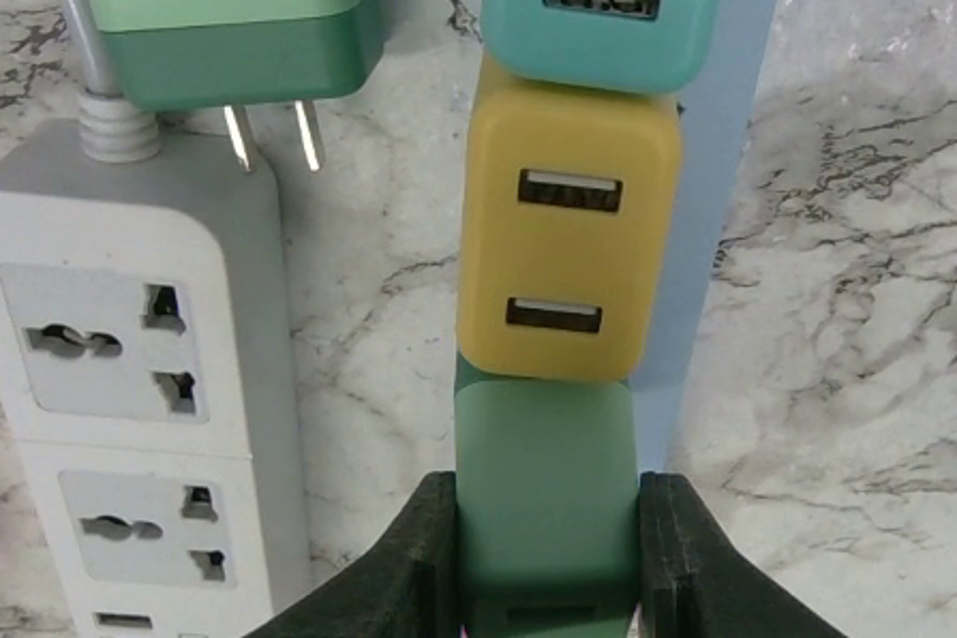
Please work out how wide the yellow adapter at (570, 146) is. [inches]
Roughly 1.0 inches.
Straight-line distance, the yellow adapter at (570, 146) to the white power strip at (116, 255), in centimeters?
Around 9.9 centimeters, point to point.
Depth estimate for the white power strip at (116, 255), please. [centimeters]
16.3 centimeters or so.
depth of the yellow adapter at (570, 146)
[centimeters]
It's 10.9 centimeters away.
